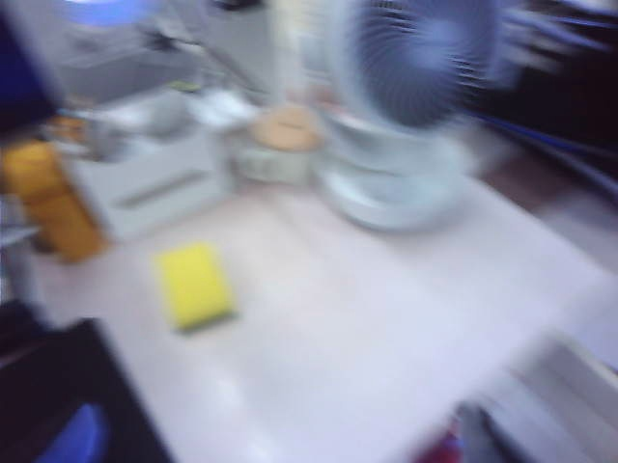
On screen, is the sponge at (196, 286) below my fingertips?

No.

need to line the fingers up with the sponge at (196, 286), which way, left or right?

Left.

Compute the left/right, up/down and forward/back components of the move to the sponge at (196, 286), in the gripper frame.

5.2 inches left; 8.6 inches down; 13.6 inches forward.

